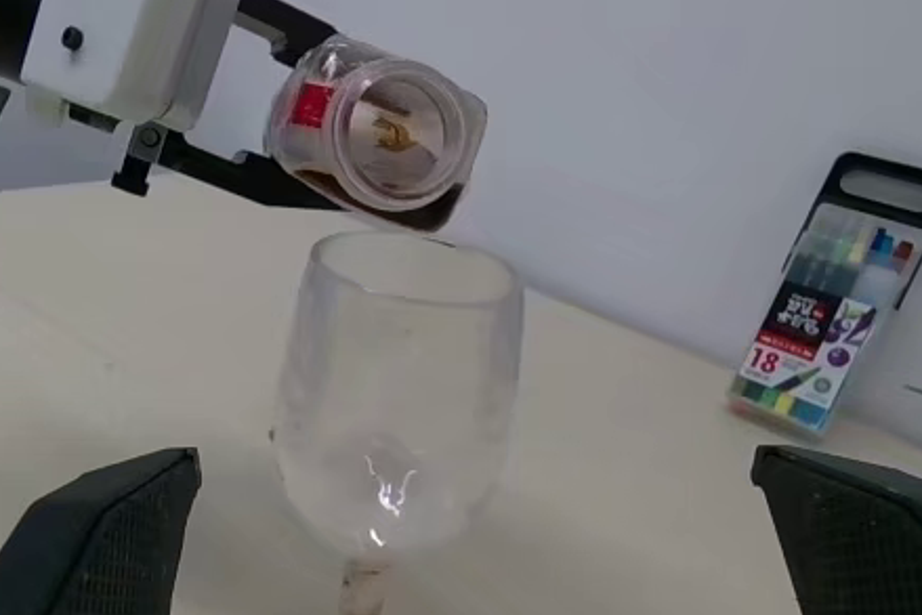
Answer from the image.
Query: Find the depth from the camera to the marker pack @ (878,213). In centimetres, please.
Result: 55.2 centimetres.
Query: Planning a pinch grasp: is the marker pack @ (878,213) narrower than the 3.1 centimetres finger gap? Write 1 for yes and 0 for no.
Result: 0
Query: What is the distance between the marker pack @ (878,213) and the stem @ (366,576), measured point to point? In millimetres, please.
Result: 485 millimetres.
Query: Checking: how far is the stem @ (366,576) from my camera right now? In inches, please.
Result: 9.9 inches.
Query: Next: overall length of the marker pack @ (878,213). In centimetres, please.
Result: 19.5 centimetres.
